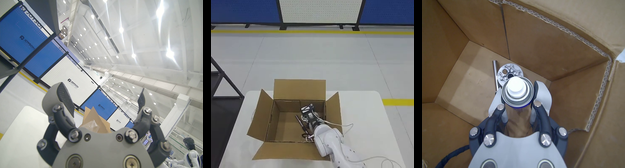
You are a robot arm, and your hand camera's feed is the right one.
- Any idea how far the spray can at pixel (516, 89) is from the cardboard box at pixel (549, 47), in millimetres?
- 82mm
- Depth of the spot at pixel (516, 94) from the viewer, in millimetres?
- 91mm
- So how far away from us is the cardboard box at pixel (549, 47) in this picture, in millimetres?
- 113mm
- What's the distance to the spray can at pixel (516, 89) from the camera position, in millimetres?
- 88mm
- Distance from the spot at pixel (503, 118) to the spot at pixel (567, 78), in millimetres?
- 146mm
